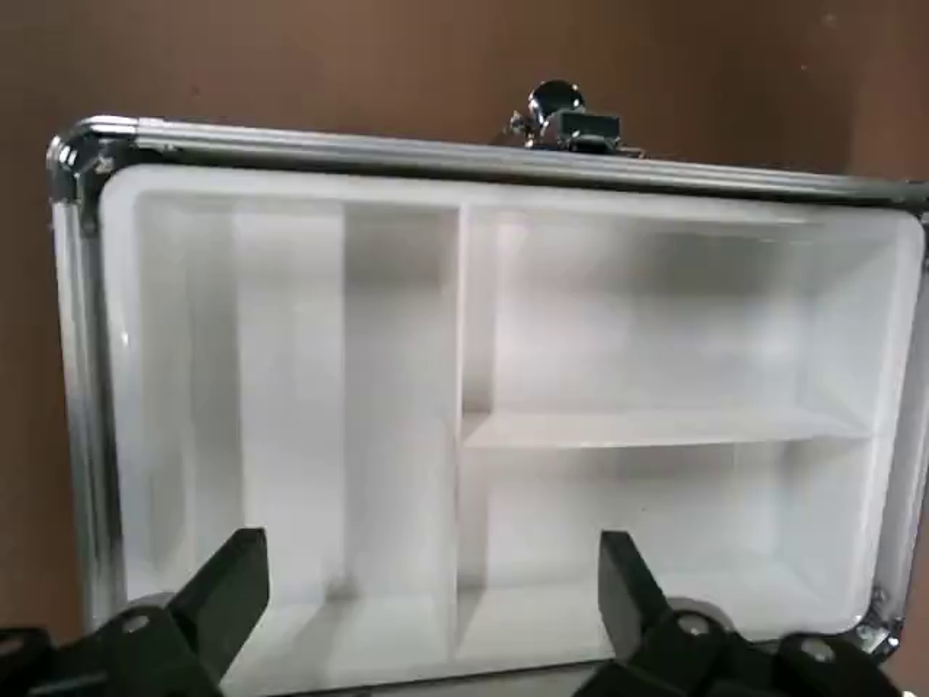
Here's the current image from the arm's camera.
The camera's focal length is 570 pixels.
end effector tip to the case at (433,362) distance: 5.7 cm
